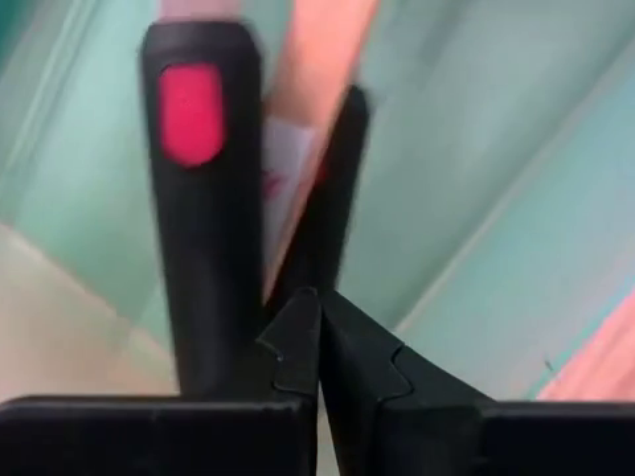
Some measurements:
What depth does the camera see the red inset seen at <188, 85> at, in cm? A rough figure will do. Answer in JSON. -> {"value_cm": 8}
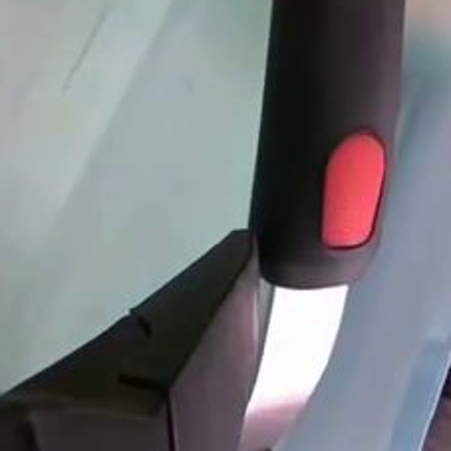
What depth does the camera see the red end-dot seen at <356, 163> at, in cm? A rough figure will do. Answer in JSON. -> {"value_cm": 10}
